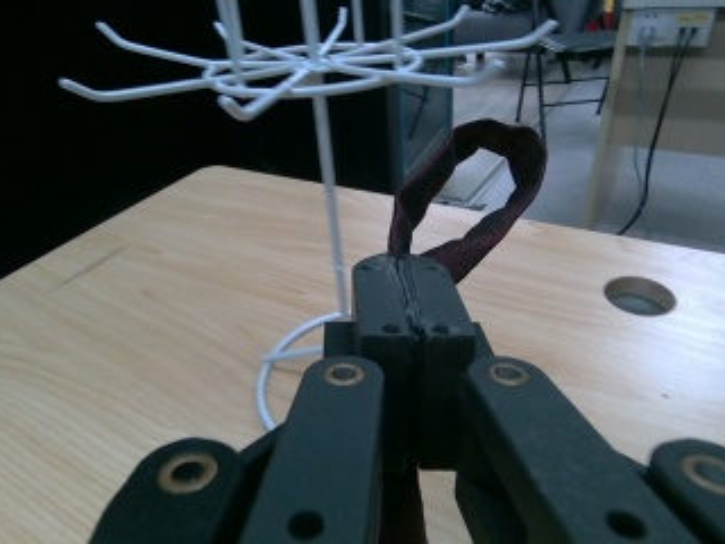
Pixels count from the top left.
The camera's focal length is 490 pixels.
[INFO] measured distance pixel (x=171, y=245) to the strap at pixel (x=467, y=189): 63.6 in
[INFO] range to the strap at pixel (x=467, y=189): 77.6 in
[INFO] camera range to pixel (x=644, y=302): 14.6 in
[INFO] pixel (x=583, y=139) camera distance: 88.2 in
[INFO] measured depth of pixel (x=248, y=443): 11.9 in
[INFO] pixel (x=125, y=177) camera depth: 41.0 in
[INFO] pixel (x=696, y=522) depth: 2.1 in
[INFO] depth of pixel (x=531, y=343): 13.7 in
